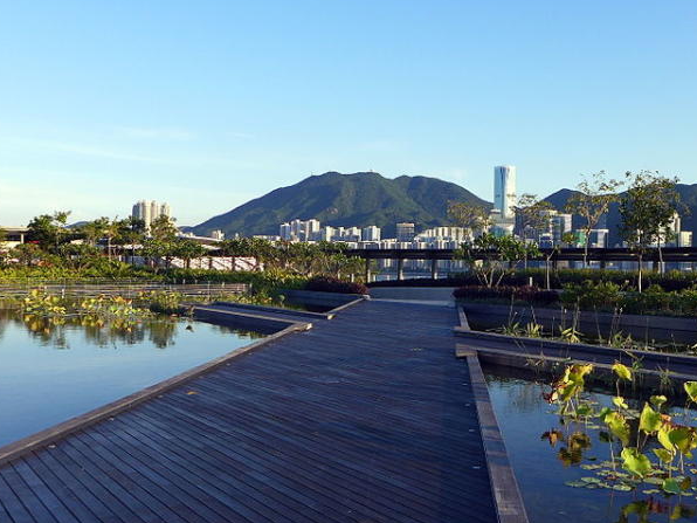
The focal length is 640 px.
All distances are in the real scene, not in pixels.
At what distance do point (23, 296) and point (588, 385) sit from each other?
3242cm

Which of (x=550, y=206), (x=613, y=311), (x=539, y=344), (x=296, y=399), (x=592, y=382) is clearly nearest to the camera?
(x=296, y=399)

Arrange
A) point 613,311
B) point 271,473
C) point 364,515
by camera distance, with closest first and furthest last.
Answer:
point 364,515 < point 271,473 < point 613,311

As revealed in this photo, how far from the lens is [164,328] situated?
23.8 metres

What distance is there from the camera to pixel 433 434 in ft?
26.4

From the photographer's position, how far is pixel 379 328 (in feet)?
63.5

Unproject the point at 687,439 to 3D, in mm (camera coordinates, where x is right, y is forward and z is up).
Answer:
(3470, 6234, -1826)

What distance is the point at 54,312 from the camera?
28.3m

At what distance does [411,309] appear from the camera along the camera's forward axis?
2484 cm

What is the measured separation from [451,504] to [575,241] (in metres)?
33.9

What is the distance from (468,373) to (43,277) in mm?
43531

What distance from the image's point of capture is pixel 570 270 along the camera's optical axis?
35979 millimetres

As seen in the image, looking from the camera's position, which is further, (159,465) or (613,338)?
(613,338)

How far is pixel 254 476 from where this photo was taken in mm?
6778

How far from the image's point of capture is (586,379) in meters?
12.7

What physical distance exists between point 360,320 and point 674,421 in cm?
1299

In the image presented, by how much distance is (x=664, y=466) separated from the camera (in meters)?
7.26

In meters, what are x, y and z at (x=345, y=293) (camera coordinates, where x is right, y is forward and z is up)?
(-0.09, 30.98, -1.54)

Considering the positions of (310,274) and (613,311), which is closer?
(613,311)

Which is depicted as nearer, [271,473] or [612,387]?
[271,473]

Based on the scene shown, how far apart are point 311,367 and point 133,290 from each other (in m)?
27.0

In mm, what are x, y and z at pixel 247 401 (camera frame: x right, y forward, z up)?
(-1564, 10237, -2211)

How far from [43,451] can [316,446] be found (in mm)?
3146
